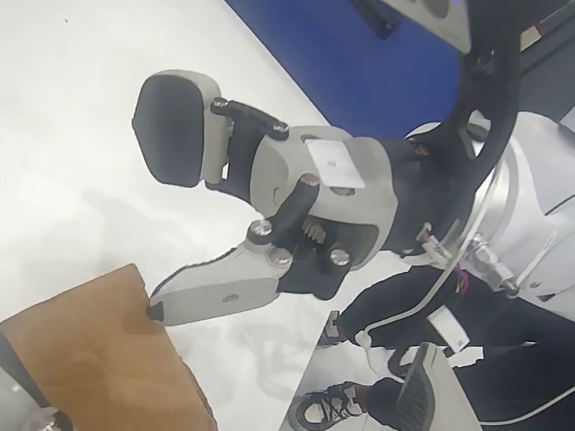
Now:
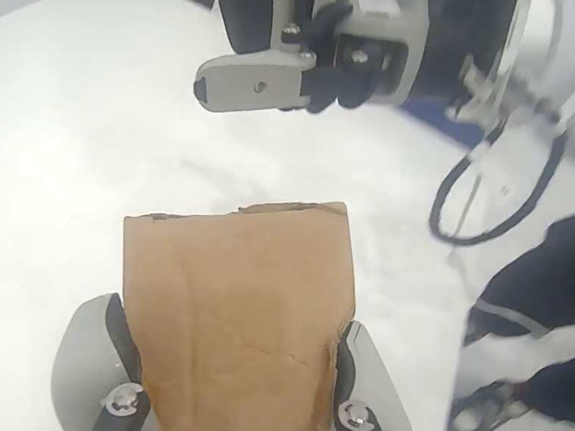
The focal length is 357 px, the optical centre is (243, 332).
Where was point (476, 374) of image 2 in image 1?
[331, 374]
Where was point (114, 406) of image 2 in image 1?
moved
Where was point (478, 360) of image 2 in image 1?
[337, 361]
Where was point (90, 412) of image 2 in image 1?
moved
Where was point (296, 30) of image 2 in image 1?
moved
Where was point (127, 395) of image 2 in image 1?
moved
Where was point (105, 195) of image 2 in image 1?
out of view
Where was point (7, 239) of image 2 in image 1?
out of view
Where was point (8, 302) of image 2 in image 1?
out of view
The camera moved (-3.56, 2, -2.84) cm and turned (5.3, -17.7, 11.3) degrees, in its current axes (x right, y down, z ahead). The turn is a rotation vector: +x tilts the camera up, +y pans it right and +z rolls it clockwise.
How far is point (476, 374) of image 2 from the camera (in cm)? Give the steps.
Match in image 1: (331, 374)
Lens distortion: small
With the camera's turn undone = (331, 374) rotated by (-5.3, 17.7, -11.3) degrees = (476, 383)
Disparity in y = 383 − 374 = 9 px, too small to triangulate
Depth by eye ≈ 116.5 cm
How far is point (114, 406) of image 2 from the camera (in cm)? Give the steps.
Match in image 1: it moved, so can't triangulate
Depth by eye ≈ 8.9 cm
